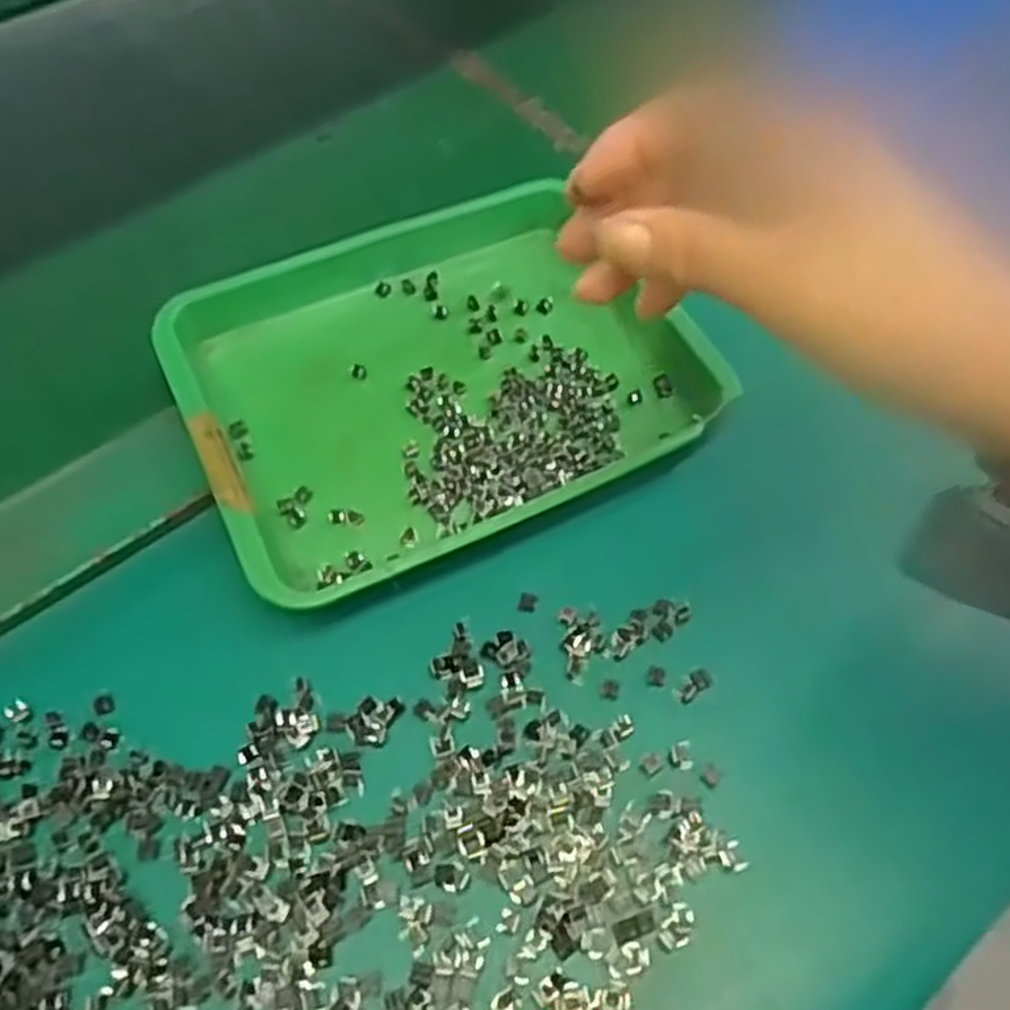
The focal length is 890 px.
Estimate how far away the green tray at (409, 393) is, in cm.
39.8
